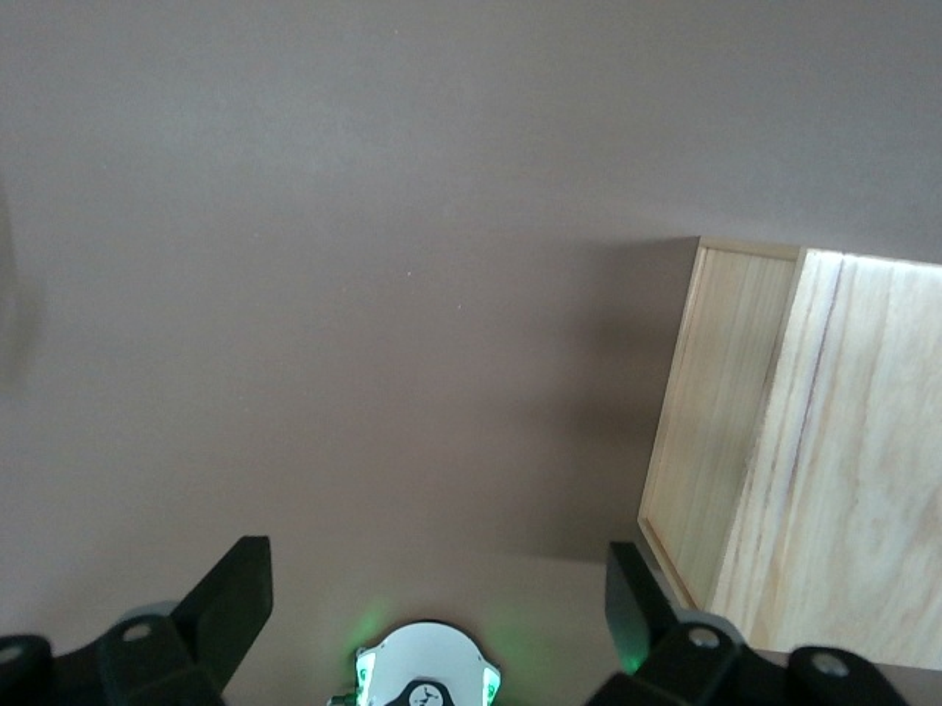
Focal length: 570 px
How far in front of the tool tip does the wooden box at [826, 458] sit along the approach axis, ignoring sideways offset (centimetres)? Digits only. 28.2
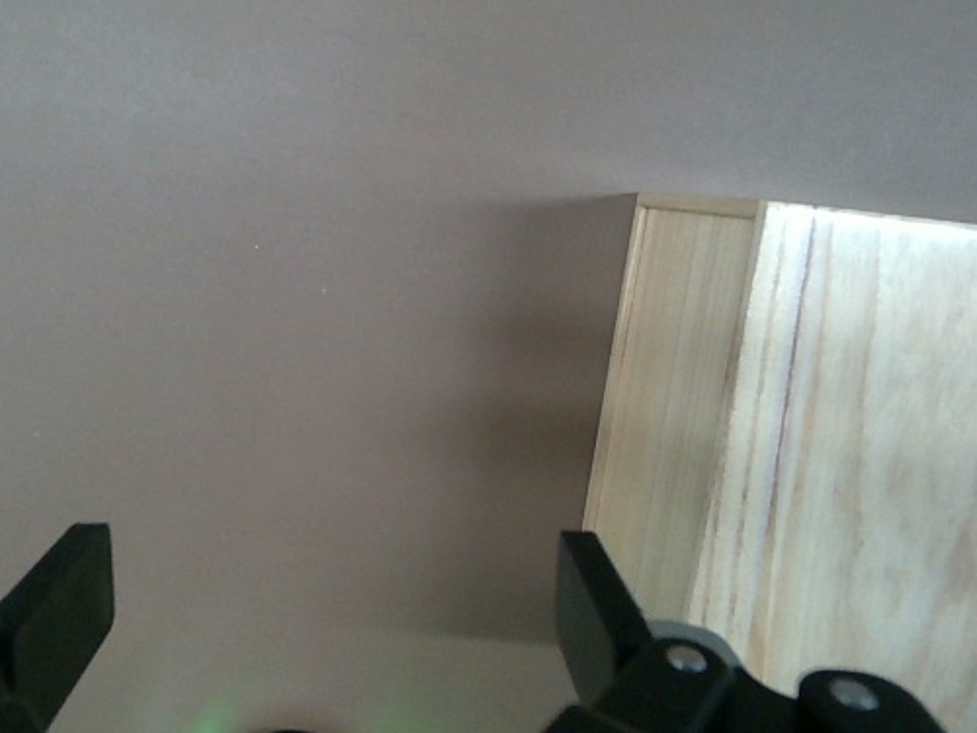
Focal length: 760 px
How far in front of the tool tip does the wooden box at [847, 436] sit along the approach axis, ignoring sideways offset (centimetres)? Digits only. 26.8
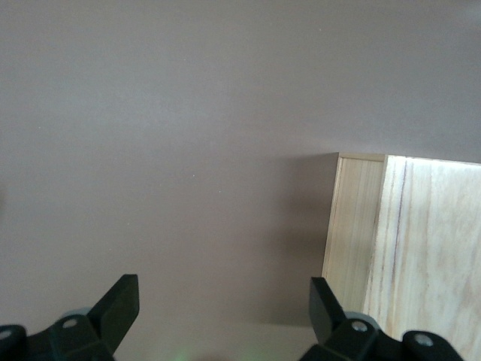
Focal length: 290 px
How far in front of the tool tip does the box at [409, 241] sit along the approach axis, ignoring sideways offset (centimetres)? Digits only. 26.8
